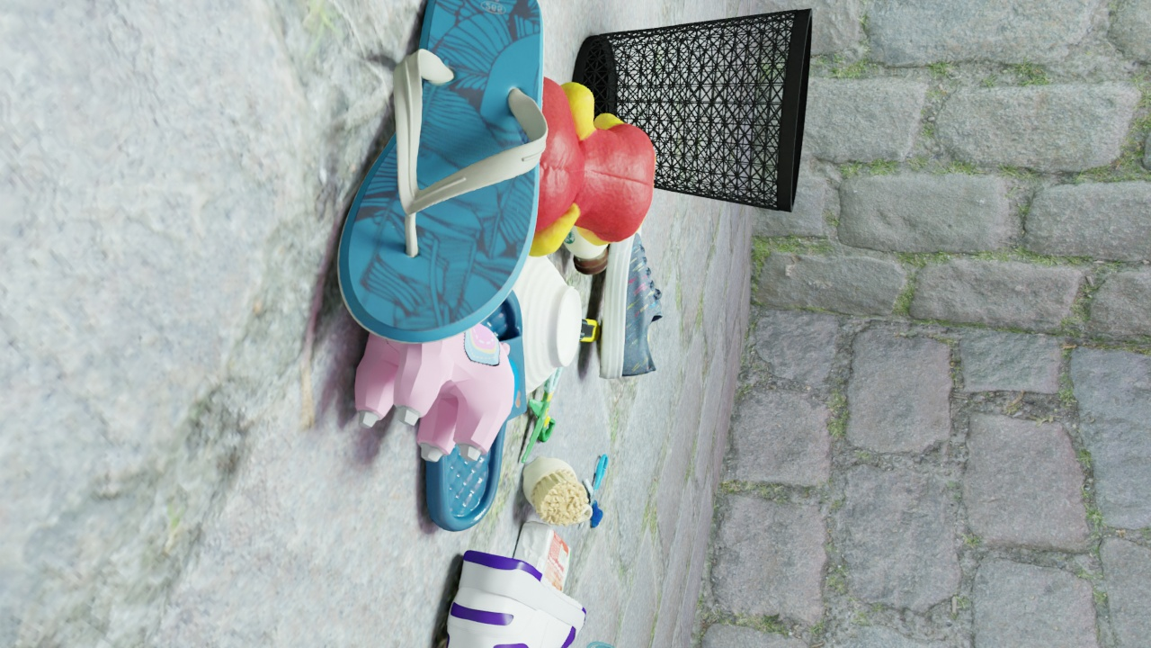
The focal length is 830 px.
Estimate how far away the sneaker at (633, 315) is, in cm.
108.3
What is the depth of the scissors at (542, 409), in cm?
89.2
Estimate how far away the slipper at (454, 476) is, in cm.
66.0
